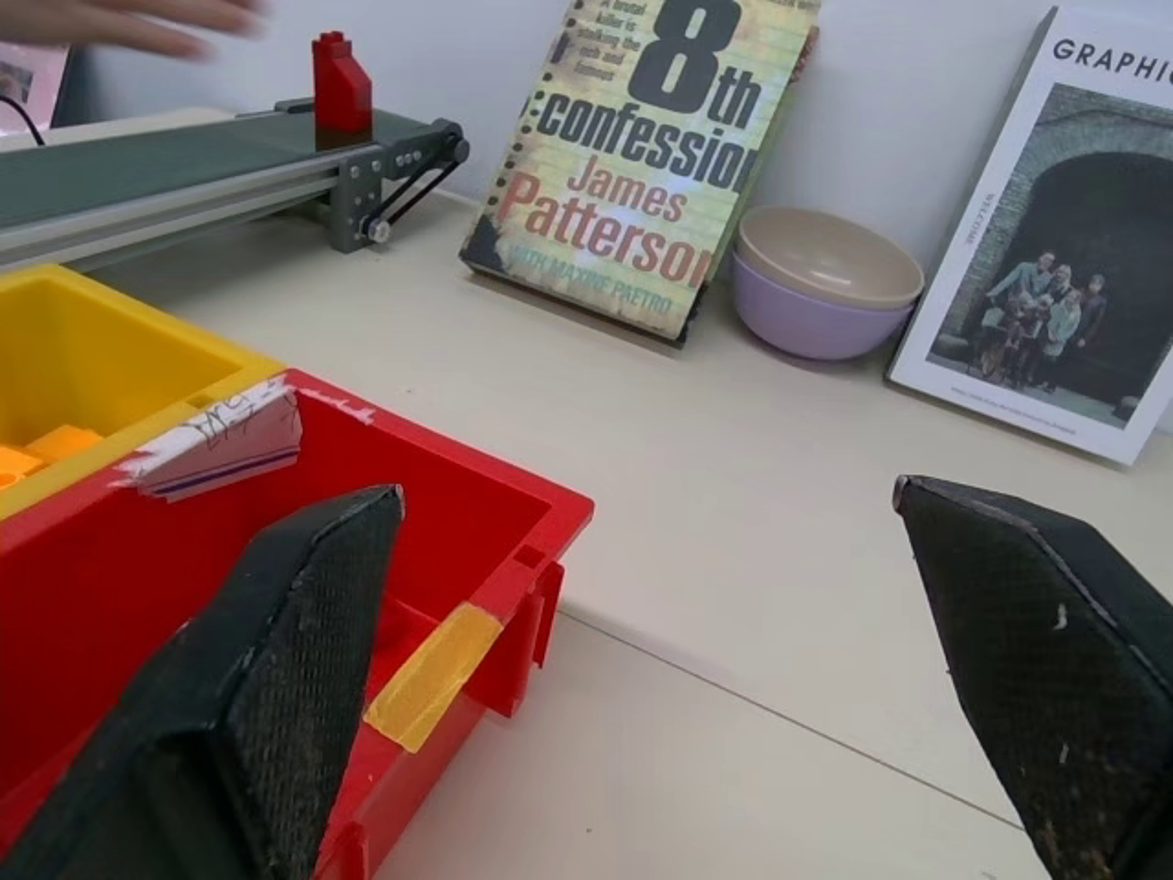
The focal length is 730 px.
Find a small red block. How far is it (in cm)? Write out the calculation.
Position in the image: (338, 81)
Edges: (314, 82), (371, 82)
Apparent span = 371 − 314 = 57 px
Physical span ≈ 4.1 cm
Depth = focal length × physical span ÷ apparent span = 730 × 4.1 ÷ 57 = 52.5 cm
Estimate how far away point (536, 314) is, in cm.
52.3
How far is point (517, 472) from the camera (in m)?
0.240
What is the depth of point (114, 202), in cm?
37.2
